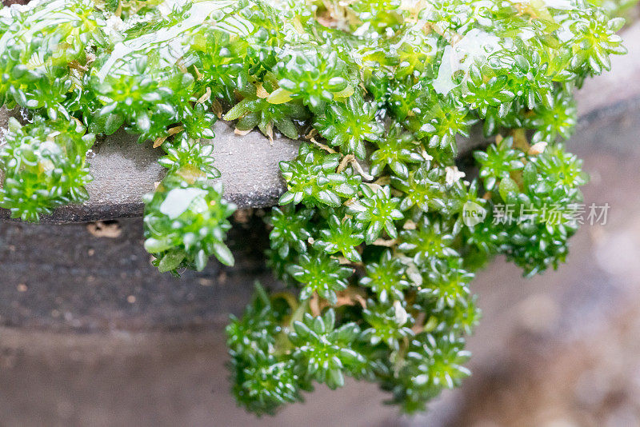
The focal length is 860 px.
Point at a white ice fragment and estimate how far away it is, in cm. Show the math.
Pixel: (464, 57)
Opposite edges: (434, 86), (491, 33)
Span in the image = sqrt((491 - 434)^2 + (86 - 33)^2) = 78 px
True span ≈ 1.9 cm
Distance = focal length * true span / span in the image = 860 * 1.9 / 78 = 20.9 cm
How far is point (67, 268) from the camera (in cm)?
24.5
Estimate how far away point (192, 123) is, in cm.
20.4
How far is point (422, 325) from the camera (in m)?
0.251
